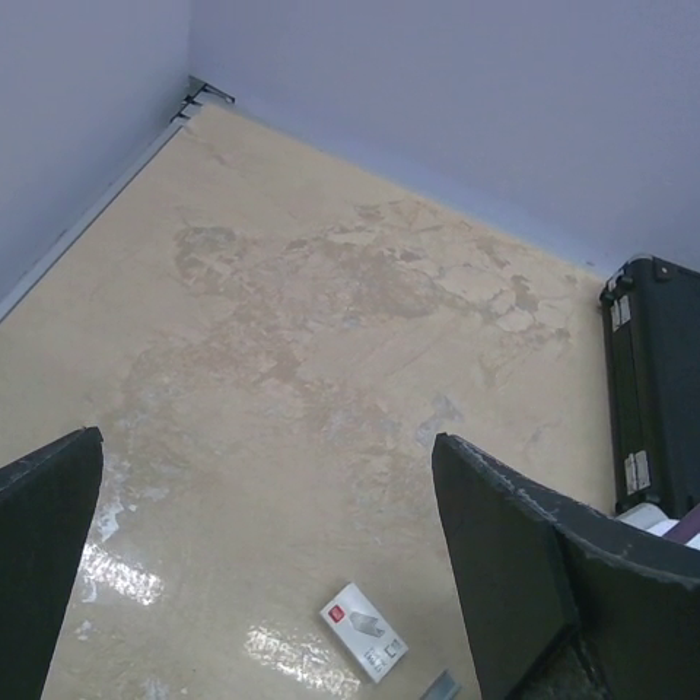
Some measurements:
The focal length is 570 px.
**Question:** Operator check: the small white box at (352, 616) left or right of TCP?
**Answer:** Right

**Question:** would 1 centimeter of forward travel leave the gripper short of the small white box at (352, 616)
Return a boolean.
**Answer:** True

